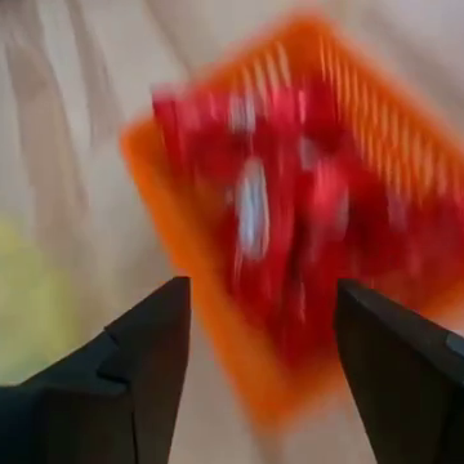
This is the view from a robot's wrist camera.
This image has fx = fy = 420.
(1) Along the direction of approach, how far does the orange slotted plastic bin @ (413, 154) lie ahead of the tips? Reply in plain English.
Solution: 7.4 centimetres.
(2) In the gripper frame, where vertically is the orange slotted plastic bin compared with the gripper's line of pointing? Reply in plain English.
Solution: Shift 2.5 centimetres up to line up.
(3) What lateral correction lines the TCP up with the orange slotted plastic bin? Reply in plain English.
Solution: Should be 6.2 centimetres right.
